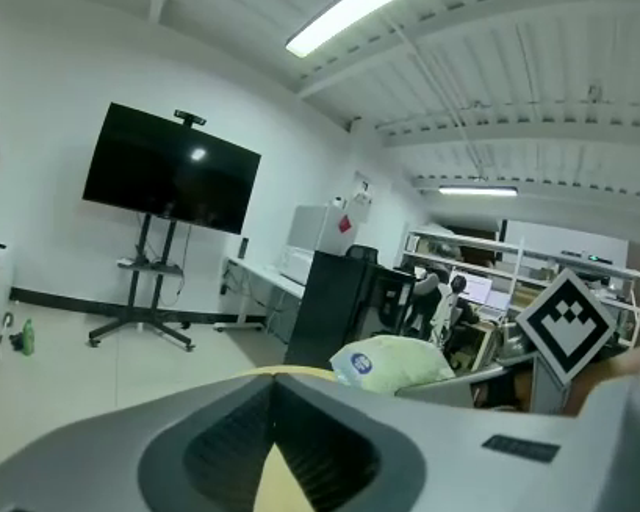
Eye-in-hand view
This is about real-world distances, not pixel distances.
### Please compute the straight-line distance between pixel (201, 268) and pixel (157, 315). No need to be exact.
1.0m.

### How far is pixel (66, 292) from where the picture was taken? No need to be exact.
2.2m.

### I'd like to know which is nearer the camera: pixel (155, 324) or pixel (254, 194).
Pixel (155, 324).

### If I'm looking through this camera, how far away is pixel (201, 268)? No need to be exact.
3.5m.

